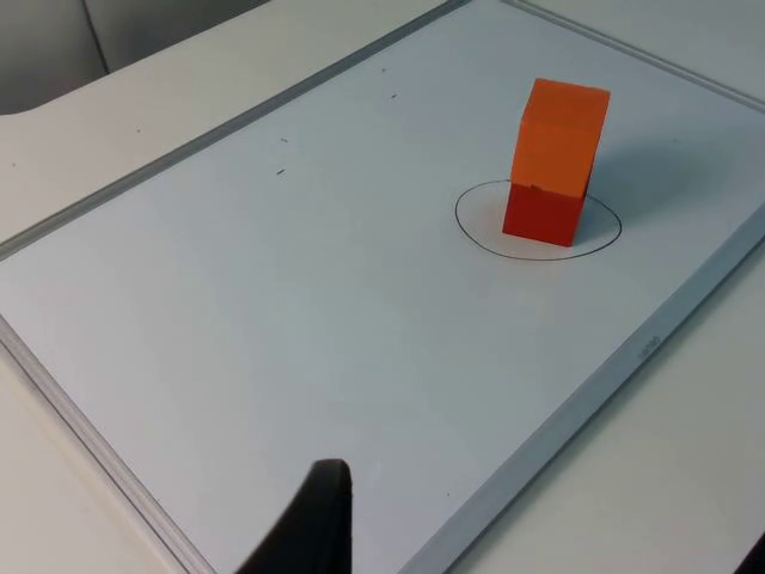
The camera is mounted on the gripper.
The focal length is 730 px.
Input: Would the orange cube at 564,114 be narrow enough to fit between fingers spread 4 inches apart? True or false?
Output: True.
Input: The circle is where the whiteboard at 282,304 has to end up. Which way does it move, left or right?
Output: Right.
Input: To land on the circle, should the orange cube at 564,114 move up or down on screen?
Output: Down.
